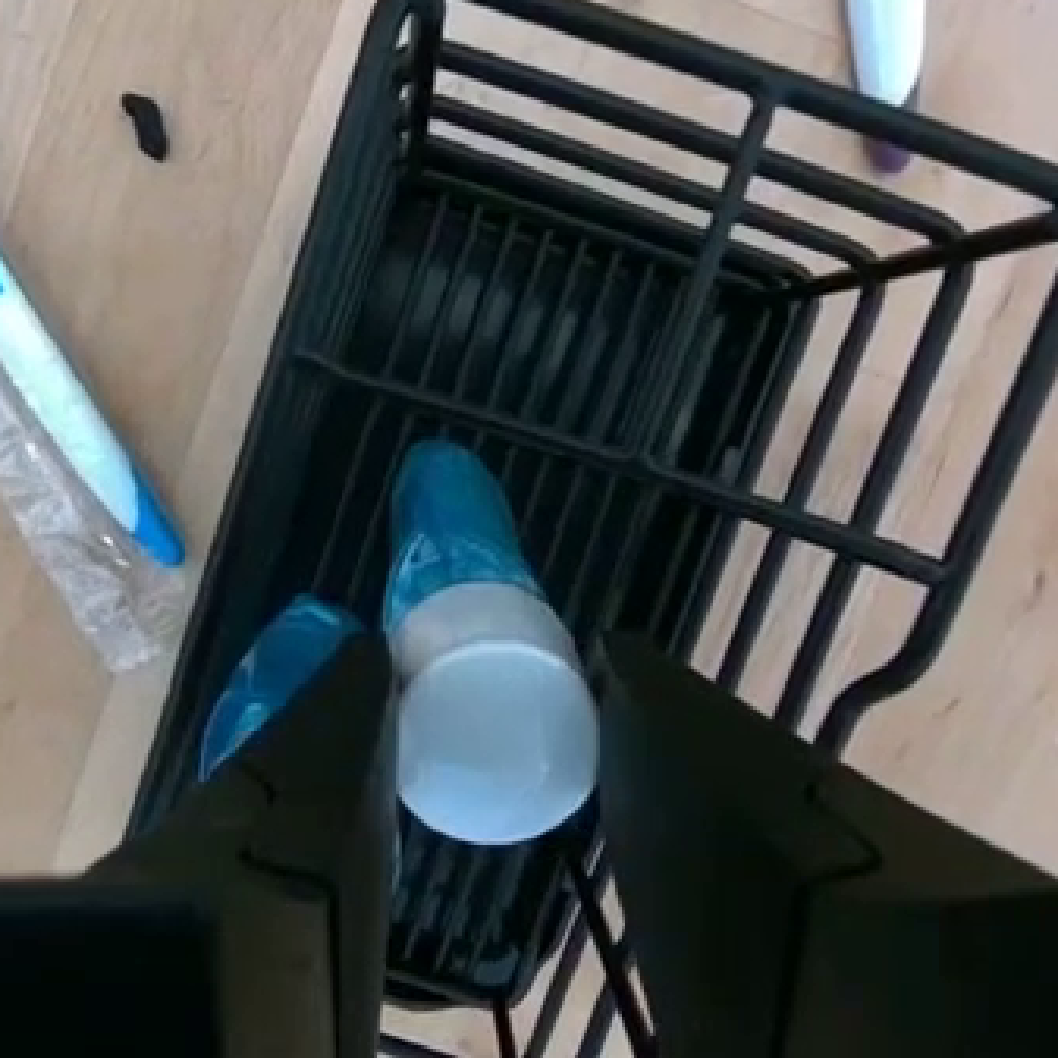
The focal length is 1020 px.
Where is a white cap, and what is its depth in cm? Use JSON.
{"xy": [494, 698], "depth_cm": 9.9}
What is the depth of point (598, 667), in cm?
9.8
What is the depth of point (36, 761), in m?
0.208
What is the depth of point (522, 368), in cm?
19.0
